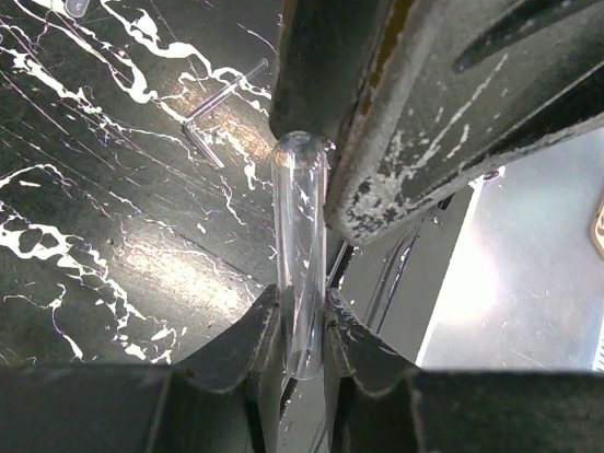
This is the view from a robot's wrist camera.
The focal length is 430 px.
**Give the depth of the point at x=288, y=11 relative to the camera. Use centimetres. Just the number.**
8.0

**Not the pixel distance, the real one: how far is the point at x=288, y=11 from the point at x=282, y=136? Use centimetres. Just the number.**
2.5

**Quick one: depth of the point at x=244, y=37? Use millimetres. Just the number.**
359

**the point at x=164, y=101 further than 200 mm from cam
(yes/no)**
yes

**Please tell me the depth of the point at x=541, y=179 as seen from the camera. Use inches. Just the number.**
22.3

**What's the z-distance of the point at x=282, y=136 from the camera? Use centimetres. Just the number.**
9.5

